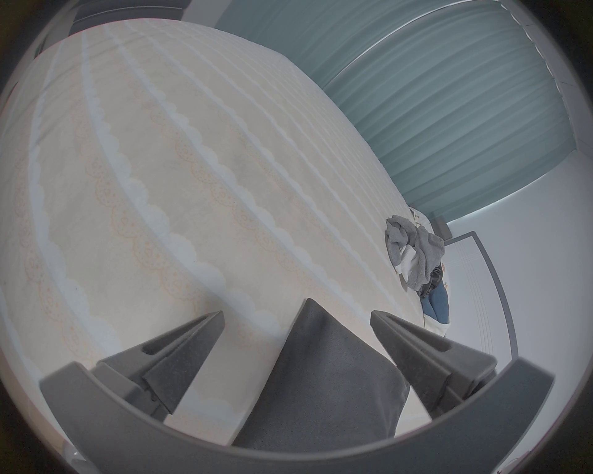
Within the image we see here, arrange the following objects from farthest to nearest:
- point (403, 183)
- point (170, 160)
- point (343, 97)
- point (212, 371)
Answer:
point (403, 183) > point (343, 97) > point (170, 160) > point (212, 371)

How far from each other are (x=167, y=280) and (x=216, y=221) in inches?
2.26

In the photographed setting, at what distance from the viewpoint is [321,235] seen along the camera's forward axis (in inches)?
8.03

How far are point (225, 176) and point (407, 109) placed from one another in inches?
59.97

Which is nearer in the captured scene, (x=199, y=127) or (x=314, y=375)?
(x=314, y=375)

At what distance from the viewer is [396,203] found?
2.295 feet

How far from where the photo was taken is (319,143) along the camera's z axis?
12.53 inches

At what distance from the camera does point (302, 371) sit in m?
0.105

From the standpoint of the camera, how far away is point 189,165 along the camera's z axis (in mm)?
119

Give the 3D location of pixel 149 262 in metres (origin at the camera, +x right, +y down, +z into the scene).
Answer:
(-0.094, 0.016, 0.080)

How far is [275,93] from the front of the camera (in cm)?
29.1

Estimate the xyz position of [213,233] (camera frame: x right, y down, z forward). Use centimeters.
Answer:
(-6.4, -0.3, 11.7)

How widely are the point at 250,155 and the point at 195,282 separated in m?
0.149

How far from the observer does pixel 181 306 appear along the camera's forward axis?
0.279 feet

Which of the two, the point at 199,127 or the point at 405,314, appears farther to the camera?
the point at 405,314

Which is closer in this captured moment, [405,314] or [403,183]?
[405,314]

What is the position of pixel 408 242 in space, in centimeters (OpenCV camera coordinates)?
(33.1, 1.6, 41.0)

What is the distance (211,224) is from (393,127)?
1531mm

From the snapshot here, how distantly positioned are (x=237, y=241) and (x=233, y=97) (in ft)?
0.775

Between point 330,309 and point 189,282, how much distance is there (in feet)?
0.464

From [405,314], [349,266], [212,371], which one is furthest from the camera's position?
[405,314]

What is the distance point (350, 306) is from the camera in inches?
7.52

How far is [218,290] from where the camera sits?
0.105m
